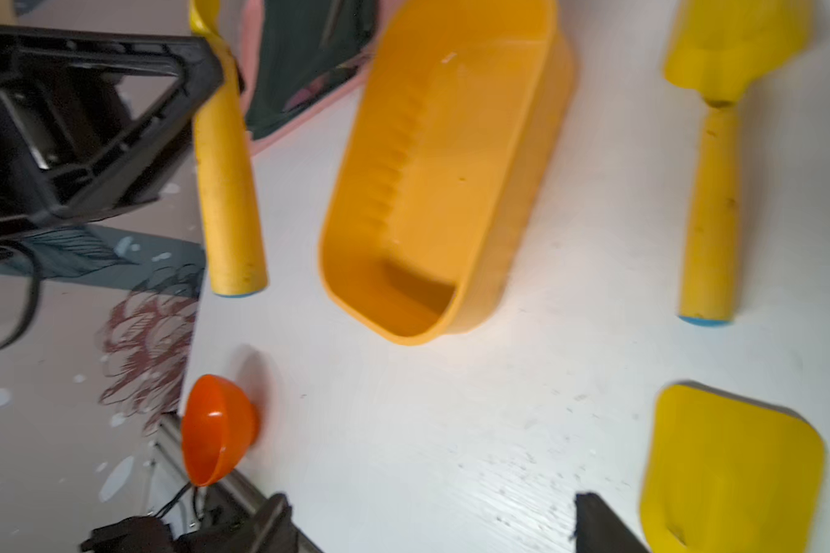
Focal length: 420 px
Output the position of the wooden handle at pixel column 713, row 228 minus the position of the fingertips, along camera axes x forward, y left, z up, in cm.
(11.4, -14.4, 7.4)
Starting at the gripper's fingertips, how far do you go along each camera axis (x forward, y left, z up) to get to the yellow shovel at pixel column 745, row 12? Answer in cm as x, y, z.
(11.9, -16.4, 17.9)
